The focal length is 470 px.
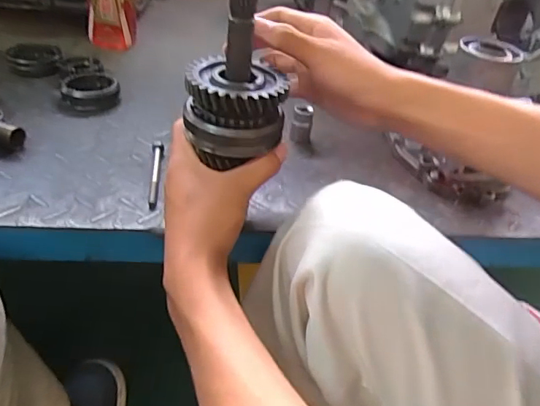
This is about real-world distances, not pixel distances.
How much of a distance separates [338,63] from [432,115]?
0.09m

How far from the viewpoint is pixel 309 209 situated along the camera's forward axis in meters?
0.34

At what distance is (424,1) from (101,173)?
0.49 m

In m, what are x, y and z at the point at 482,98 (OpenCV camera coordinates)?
(0.169, -0.083, 0.376)

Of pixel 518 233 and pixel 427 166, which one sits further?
pixel 427 166

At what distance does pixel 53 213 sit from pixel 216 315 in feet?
0.67

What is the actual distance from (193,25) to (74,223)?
2.005 ft

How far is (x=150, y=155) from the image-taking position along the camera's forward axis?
0.50 m

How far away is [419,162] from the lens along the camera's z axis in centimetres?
51.8

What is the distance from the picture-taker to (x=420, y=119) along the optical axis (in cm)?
39.0

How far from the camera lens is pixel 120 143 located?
51.4 cm

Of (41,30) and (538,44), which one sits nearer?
(538,44)

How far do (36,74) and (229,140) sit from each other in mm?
425

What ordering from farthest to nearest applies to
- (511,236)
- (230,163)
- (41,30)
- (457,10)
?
(41,30) > (457,10) > (511,236) > (230,163)

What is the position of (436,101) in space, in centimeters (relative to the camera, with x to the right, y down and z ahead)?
(13.4, -8.2, 38.2)

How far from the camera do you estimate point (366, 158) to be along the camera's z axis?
0.56 meters

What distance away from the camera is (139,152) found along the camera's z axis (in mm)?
505

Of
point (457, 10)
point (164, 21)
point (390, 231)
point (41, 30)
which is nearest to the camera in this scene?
point (390, 231)

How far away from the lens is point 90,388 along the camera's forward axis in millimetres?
652

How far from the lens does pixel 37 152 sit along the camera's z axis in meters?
0.49

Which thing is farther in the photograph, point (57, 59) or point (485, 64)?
point (57, 59)

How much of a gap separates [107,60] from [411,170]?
0.47m

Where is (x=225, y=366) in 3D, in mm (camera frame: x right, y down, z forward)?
(-25, 92, 267)
